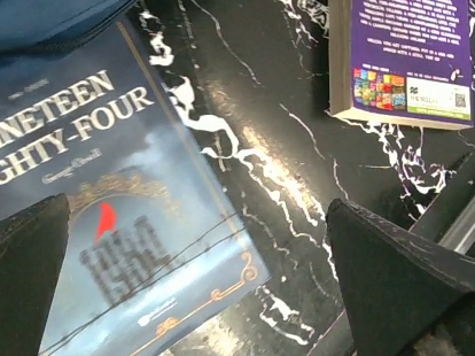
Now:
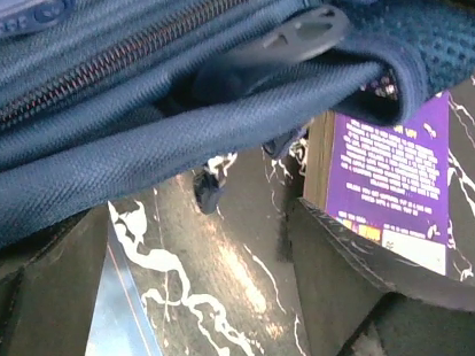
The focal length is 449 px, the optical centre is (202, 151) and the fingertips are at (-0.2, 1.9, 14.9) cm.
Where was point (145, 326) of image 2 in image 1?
[205, 172]
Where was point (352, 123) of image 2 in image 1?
out of view
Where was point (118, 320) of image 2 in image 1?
[181, 165]
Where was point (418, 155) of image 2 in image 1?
[436, 5]
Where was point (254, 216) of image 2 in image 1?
[286, 79]
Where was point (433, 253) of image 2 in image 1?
[456, 94]
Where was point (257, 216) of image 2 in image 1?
[289, 79]
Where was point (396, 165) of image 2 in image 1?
[415, 17]
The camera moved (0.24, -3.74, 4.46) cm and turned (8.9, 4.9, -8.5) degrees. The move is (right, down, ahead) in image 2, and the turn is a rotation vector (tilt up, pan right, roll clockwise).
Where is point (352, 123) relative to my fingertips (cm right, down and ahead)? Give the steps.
Match in image 1: out of view, so can't triangulate
Depth ≈ 32.7 cm
Right of the camera = (x - centre x) · depth / focal length = (352 - 202) · 32.7 / 449 = 10.9 cm
Down from the camera = (y - centre y) · depth / focal length = (123 - 151) · 32.7 / 449 = -2.0 cm
From the fingertips = (right, down, depth) - fingertips = (10.9, -2.0, 32.7) - (-0.2, 1.9, 14.9) = (11.1, -3.9, 17.8) cm
Is that point where the fingertips would close? no
